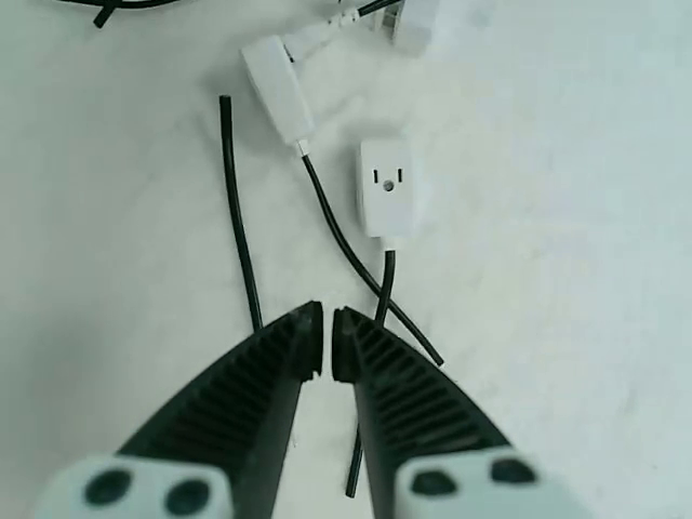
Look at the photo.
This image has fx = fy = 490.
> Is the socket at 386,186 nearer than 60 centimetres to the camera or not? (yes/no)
yes
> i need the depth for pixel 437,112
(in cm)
about 26.4 centimetres
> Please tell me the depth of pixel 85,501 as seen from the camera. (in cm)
about 6.7 centimetres
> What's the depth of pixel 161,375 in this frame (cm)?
about 24.8 centimetres
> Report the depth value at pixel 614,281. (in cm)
about 26.9 centimetres
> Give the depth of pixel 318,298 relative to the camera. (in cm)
about 25.5 centimetres
